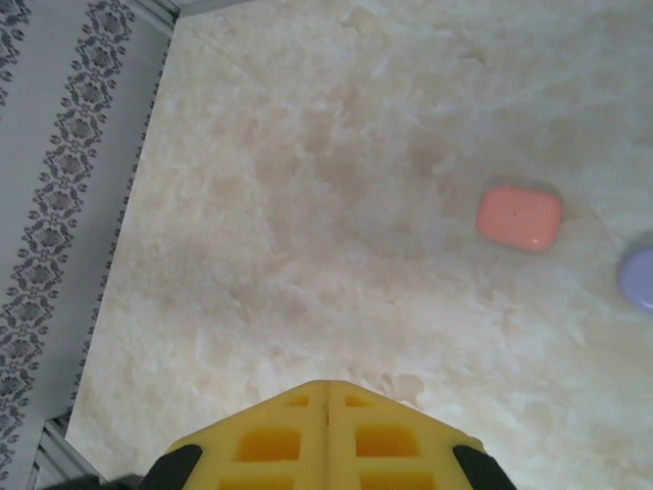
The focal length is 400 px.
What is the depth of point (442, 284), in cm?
35.1
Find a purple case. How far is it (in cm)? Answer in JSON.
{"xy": [640, 279], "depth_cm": 26.3}
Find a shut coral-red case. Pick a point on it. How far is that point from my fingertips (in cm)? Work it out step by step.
Where the fingertips would meet: at (329, 401), depth ≈ 9.3 cm
Shut coral-red case: at (519, 216), depth ≈ 30.8 cm
Forward = object depth − fingertip depth = 30.8 − 9.3 = 21.5 cm
Right of the fingertips ≈ 14.8 cm
Down from the fingertips ≈ -6.0 cm
Total distance = √(forward² + right² + down²) = √(21.5² + 14.8² + (-6.0)²) = 26.8 cm
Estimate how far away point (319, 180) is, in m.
0.443
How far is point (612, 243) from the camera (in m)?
0.289
